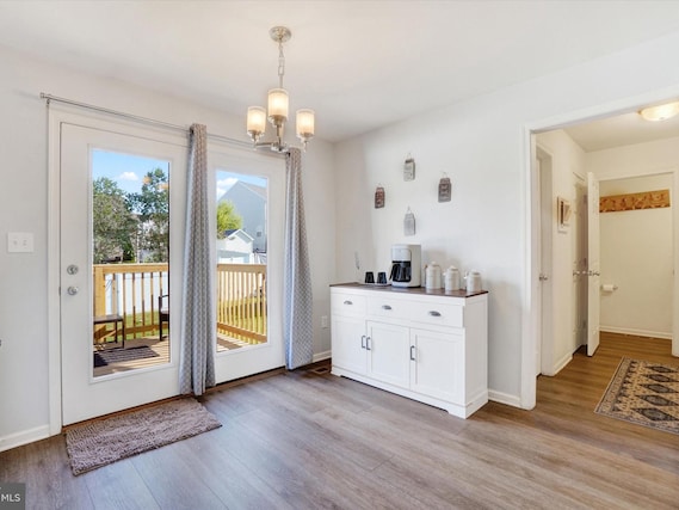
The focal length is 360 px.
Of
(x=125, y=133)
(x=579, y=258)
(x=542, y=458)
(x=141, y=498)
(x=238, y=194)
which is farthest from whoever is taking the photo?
(x=579, y=258)

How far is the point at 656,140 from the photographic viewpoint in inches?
171

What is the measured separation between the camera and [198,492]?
1751 millimetres

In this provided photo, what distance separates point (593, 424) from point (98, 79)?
422 centimetres

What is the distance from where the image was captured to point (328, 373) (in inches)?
139

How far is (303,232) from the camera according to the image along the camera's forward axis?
3655 mm

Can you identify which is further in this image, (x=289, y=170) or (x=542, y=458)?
(x=289, y=170)

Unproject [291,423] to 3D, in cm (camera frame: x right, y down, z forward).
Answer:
(-34, 117, 248)

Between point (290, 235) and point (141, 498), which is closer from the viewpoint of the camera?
point (141, 498)

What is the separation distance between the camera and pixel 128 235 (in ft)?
8.68

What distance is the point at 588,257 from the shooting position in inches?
164

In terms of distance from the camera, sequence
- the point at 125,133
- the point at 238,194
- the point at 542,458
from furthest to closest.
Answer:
the point at 238,194 → the point at 125,133 → the point at 542,458

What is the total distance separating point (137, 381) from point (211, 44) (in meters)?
2.45

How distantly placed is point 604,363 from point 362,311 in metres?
2.75

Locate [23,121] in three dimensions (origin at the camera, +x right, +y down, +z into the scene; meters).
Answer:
(-2.02, -0.85, 2.19)

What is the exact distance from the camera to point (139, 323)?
2.73m

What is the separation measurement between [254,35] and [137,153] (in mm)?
1306

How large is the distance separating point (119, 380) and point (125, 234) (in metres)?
1.09

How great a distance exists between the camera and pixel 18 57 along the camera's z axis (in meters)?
2.18

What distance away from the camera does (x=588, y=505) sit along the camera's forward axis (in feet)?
5.61

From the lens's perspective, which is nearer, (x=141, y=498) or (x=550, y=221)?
(x=141, y=498)

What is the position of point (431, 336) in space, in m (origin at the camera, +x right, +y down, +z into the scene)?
(0.70, 0.62, 2.76)

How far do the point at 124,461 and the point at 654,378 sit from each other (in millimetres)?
4388
